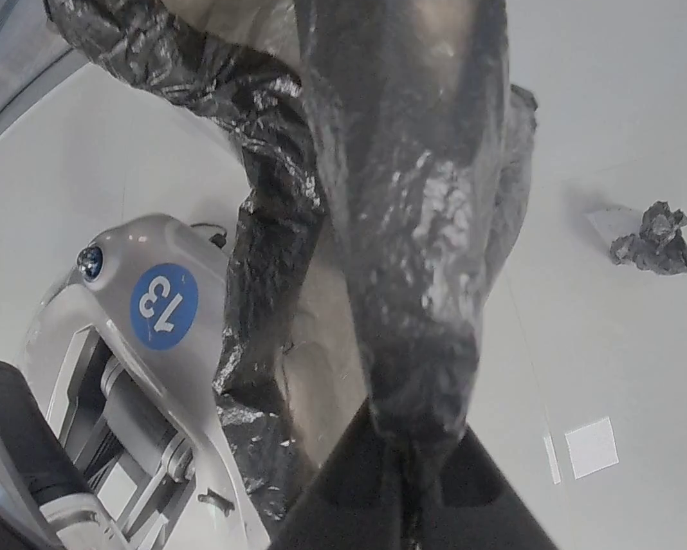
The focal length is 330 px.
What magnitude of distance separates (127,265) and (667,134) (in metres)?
0.914

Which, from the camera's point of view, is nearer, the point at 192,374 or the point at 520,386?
the point at 192,374

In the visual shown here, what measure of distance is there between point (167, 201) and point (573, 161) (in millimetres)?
842

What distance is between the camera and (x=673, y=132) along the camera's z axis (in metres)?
0.403

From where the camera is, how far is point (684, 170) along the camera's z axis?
0.395 m

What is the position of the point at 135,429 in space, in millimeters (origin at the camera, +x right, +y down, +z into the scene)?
(-289, 219, 423)

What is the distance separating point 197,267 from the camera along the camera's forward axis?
376mm

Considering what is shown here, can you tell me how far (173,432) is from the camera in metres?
0.410

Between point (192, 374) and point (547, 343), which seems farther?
point (547, 343)

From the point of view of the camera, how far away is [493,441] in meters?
0.476

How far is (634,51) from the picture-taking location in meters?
0.433

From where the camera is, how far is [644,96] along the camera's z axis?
0.426m

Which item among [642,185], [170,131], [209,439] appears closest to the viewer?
[209,439]

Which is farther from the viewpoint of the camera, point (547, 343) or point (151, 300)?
point (547, 343)

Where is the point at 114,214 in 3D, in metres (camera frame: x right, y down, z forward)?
(-0.587, -0.128, 0.773)

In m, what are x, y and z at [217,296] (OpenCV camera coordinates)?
(-0.135, 0.025, 0.359)

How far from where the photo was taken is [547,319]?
467 mm

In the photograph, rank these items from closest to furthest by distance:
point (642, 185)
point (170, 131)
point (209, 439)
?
point (209, 439), point (642, 185), point (170, 131)

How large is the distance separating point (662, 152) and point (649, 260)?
0.969 ft

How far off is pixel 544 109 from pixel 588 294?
1.149ft

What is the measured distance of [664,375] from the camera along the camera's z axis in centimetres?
39.2

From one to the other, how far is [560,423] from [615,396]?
3.98 inches

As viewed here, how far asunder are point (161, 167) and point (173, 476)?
2.119 ft
